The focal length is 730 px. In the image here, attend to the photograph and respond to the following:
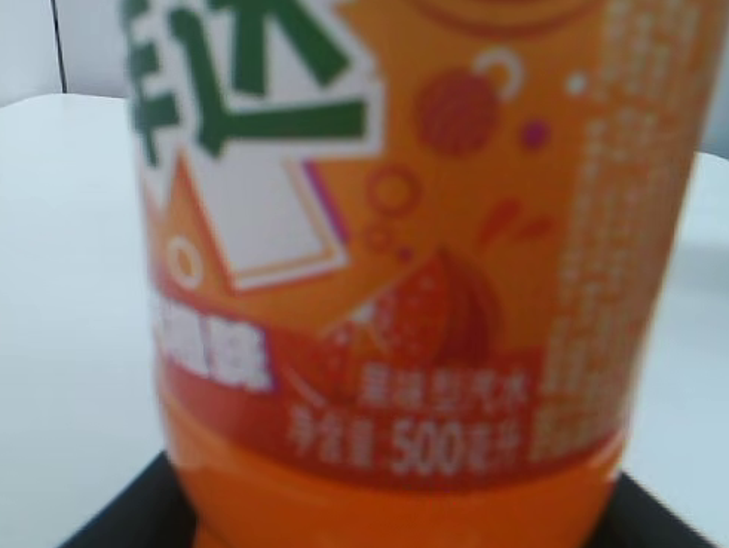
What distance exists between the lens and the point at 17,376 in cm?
24.5

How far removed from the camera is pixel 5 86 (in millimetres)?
570

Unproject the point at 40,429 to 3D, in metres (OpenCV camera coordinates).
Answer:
(-0.098, 0.047, 0.222)

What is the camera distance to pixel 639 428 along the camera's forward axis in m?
0.235

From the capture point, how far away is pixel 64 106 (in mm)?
535

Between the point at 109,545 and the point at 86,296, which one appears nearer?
the point at 109,545

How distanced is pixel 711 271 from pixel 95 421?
0.284 metres

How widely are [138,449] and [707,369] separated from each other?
0.665 feet

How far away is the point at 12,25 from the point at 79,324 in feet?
1.261

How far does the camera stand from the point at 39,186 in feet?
1.294

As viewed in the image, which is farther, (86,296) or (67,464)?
(86,296)

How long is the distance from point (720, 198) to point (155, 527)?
0.451m

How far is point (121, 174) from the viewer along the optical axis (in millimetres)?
423

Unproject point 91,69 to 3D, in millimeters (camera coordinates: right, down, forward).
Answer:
(-229, -172, 615)

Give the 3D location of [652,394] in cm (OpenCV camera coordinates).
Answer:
(10.0, 4.2, 25.4)

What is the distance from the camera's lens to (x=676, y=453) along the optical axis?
0.743 ft

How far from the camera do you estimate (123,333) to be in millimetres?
275

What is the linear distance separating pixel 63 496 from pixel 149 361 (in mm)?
68

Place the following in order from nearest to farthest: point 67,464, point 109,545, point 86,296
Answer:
point 109,545 → point 67,464 → point 86,296

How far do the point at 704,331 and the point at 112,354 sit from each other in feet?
0.760

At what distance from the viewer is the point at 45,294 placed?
0.295 metres

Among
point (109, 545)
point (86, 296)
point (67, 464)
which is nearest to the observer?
point (109, 545)
